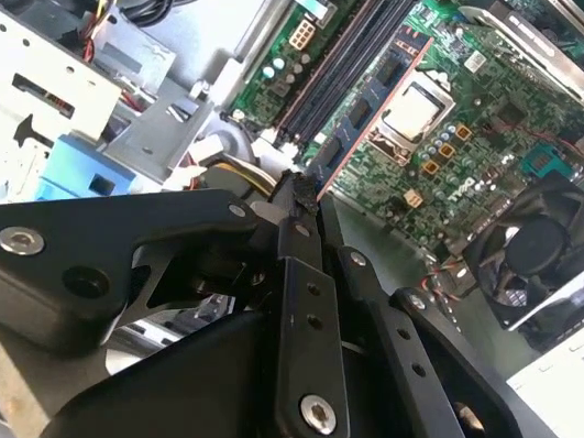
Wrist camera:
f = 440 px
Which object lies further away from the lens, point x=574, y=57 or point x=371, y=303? Of the pair point x=574, y=57 and point x=371, y=303, the one farther out is point x=574, y=57.
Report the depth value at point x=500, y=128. Point x=500, y=128 sits 35.4 cm from the camera.
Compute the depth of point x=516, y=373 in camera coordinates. From where the picture was taken, point x=516, y=373 is about 27.4 cm away.
